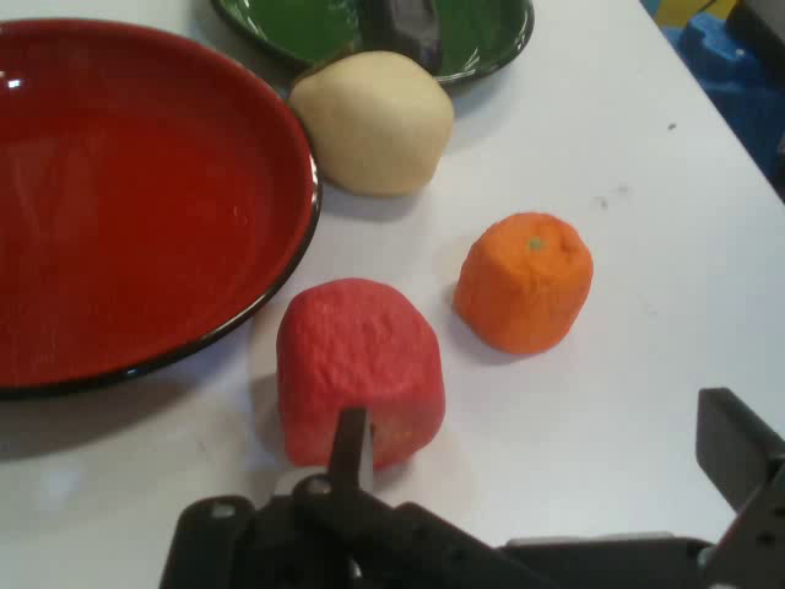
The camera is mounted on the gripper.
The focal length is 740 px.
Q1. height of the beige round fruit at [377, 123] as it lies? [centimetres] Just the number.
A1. 6.1

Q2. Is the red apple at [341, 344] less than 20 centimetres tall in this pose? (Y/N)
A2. Y

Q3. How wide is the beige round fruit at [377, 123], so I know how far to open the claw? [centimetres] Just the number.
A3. 7.5

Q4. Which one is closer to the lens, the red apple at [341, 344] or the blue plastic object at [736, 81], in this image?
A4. red apple

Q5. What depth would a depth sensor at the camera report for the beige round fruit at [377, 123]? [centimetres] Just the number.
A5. 37.3

